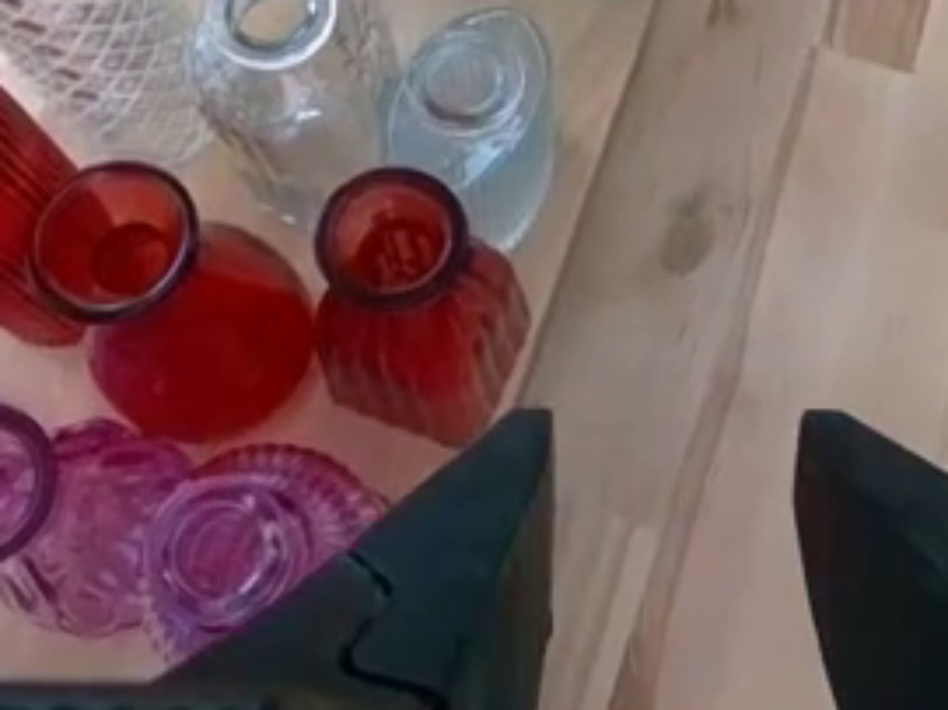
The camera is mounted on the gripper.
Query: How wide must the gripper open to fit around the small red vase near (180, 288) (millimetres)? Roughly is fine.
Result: 56 mm.
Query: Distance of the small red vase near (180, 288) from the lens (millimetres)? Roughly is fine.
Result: 282 mm.
